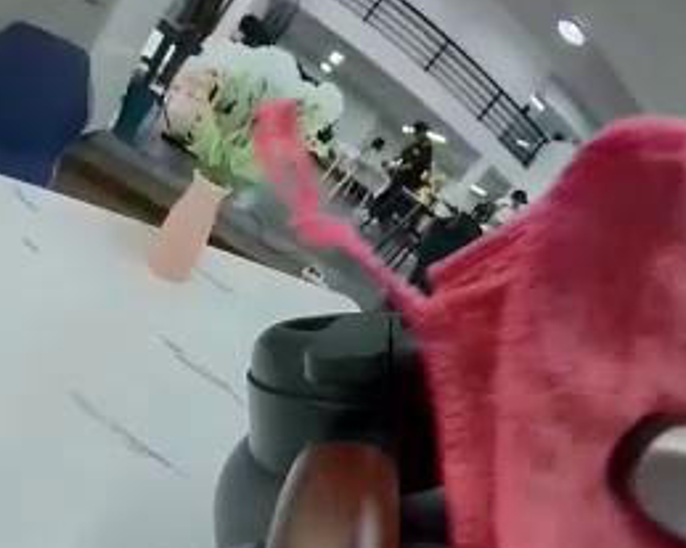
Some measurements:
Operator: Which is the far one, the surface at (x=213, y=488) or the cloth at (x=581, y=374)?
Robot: the surface at (x=213, y=488)
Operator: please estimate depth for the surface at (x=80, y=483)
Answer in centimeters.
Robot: ~20.1 centimeters
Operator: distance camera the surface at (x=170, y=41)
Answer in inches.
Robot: ~114.9 inches
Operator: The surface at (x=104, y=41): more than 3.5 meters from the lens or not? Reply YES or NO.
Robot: NO
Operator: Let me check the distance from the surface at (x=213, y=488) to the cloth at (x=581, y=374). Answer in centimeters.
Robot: ~27.7 centimeters
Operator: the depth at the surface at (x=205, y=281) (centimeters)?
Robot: ~52.0 centimeters
